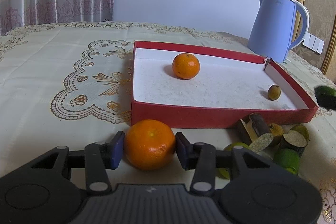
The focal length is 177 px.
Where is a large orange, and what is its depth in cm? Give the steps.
Position in the image: (149, 144)
Edge pixels: (124, 145), (174, 145)
Span in the image = 174 - 124 = 50 px
Physical span ≈ 3.9 cm
Distance = focal length · physical span / span in the image = 177 · 3.9 / 50 = 13.8 cm
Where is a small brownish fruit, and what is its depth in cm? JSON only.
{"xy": [274, 92], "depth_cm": 25.4}
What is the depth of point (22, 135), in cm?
15.0
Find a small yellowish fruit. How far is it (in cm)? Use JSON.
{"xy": [275, 129], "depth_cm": 16.8}
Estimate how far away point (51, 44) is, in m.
0.368
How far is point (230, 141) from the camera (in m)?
0.178
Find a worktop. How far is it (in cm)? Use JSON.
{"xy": [37, 85], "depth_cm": 22.8}
